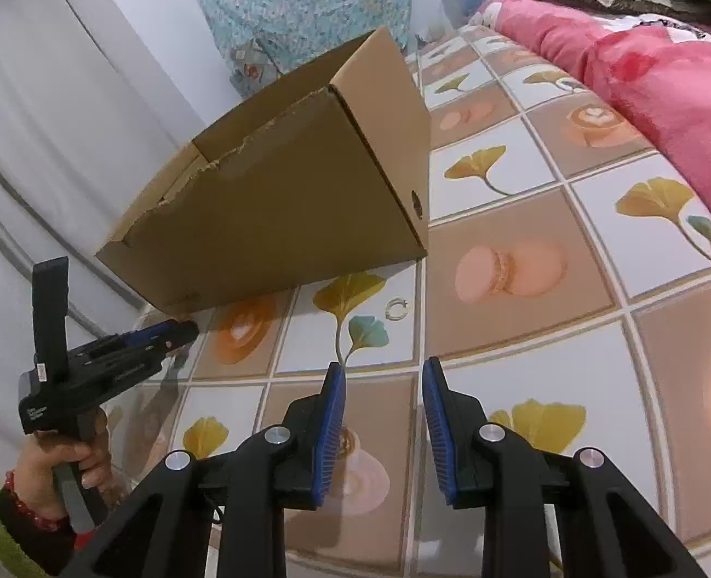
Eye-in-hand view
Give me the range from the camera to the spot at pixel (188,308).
30.5 cm
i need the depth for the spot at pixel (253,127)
36.7 cm
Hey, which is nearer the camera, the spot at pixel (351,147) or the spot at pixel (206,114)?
the spot at pixel (351,147)
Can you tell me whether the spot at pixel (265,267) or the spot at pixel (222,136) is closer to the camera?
the spot at pixel (265,267)
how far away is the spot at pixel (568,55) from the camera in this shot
24.0 cm
